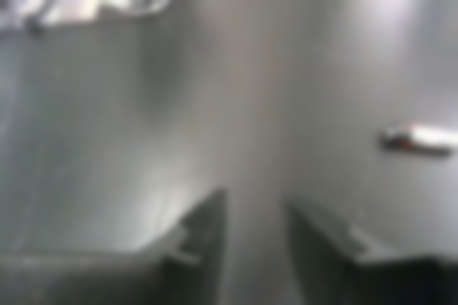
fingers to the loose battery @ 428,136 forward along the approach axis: 9.0 centimetres.
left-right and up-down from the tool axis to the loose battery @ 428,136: Right: 13.0 centimetres and up: 0.2 centimetres.
